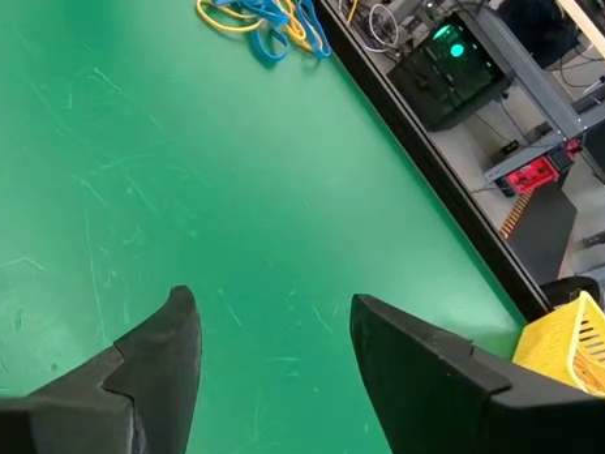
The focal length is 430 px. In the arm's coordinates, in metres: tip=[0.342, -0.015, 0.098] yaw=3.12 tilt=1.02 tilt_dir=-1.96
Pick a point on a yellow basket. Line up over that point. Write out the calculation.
Yellow basket: at (573, 347)
Spot straight below the gripper: (149, 385)
Offset right in the picture ≈ 0.276 m
Offset up in the picture ≈ 0.047 m
Picture right, in the arm's axes = (cos(yaw), sin(yaw)) = (cos(3.12), sin(3.12)) = (-1.000, 0.022)
Picture up, in the arm's axes = (-sin(yaw), cos(yaw)) = (-0.022, -1.000)
Move = offset right × picture right + offset up × picture up = 0.276 × (-1.000, 0.022) + 0.047 × (-0.022, -1.000) = (-0.277, -0.041) m
Goal = tip + move = (0.342, -0.015) + (-0.277, -0.041) = (0.065, -0.056) m
Length of the move = √((-0.277)² + (-0.041)²) = 0.280 m
Already lined up (within 0.02 m)? 0.280 ≥ 0.02, so no
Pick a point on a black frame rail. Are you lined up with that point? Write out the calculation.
Black frame rail: at (523, 291)
Spot straight below the gripper: (149, 385)
Offset right in the picture ≈ 0.339 m
Offset up in the picture ≈ 0.121 m
Picture right, in the arm's axes = (cos(yaw), sin(yaw)) = (cos(3.12), sin(3.12)) = (-1.000, 0.022)
Picture up, in the arm's axes = (-sin(yaw), cos(yaw)) = (-0.022, -1.000)
Move = offset right × picture right + offset up × picture up = 0.339 × (-1.000, 0.022) + 0.121 × (-0.022, -1.000) = (-0.342, -0.114) m
Goal = tip + move = (0.342, -0.015) + (-0.342, -0.114) = (0.000, -0.129) m
Length of the move = √((-0.342)² + (-0.114)²) = 0.360 m
Lined up (within 0.02 m)? 0.360 ≥ 0.02, so no
